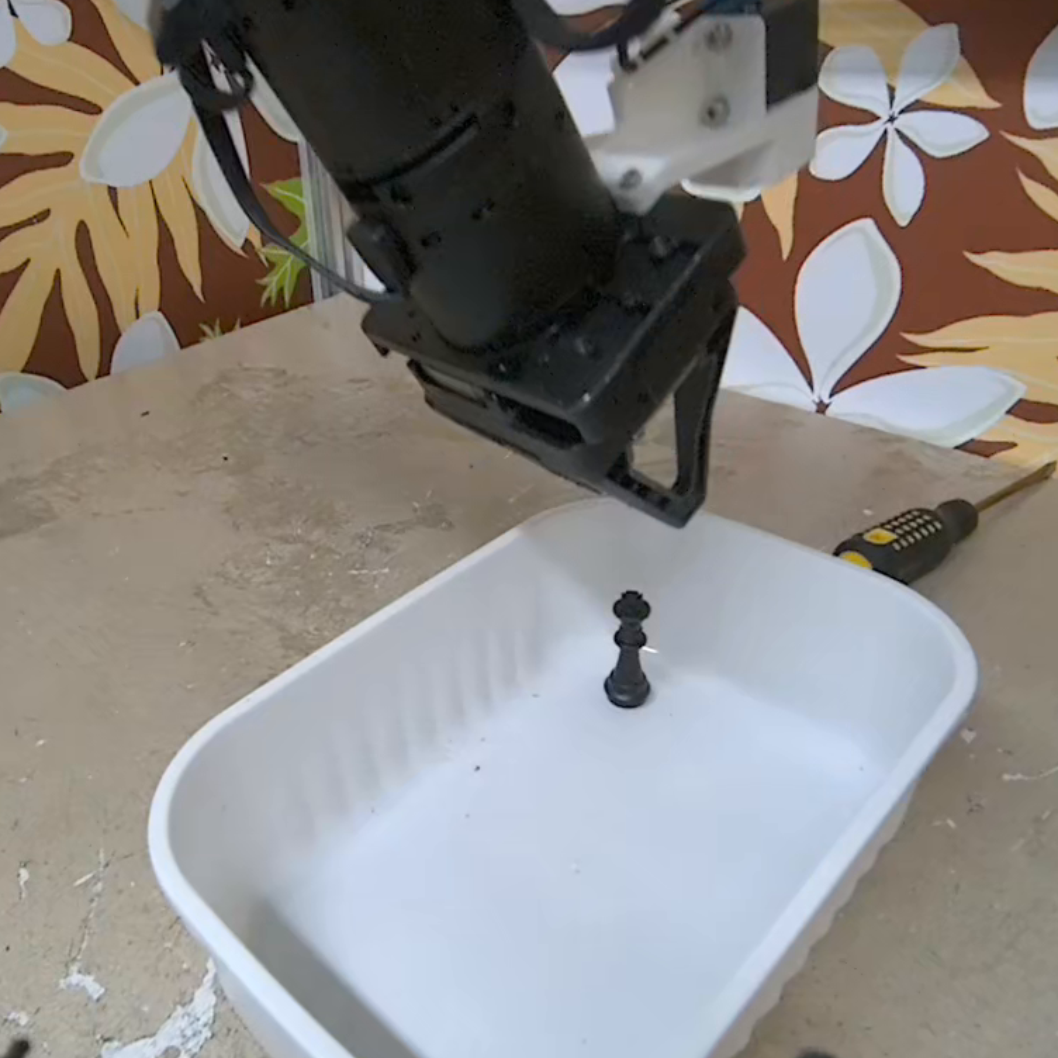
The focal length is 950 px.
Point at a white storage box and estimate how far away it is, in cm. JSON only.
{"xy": [508, 892], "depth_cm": 31.2}
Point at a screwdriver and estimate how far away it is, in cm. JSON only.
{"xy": [912, 540], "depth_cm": 42.3}
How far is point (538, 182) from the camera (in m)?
0.22
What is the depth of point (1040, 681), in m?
0.38
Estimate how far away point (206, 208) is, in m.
0.82
